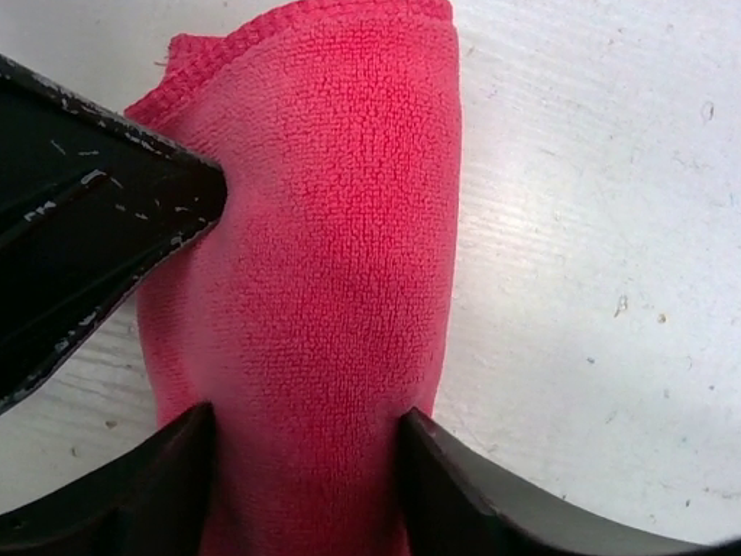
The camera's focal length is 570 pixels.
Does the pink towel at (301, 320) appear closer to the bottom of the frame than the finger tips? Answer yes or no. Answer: no
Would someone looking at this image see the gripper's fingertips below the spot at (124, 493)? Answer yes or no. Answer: no
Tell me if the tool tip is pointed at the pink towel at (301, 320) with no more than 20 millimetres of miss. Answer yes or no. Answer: no
